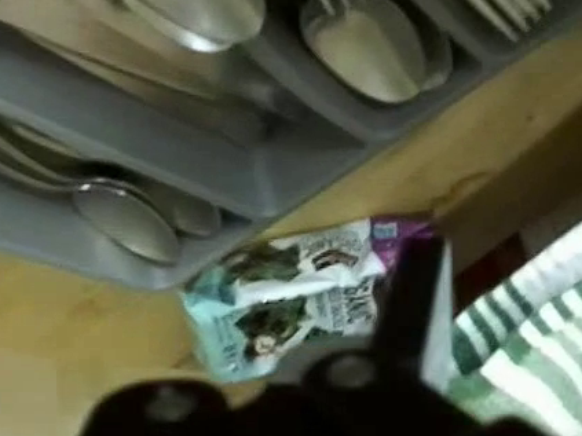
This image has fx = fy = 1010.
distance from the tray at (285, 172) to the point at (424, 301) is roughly 329 millimetres
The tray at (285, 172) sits 461 millimetres from the camera.
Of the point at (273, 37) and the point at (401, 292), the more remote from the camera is the point at (273, 37).
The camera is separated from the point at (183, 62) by 425 millimetres.
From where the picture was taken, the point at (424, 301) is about 133 millimetres away.
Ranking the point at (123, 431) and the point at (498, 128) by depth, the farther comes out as the point at (498, 128).
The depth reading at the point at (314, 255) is 550 millimetres.
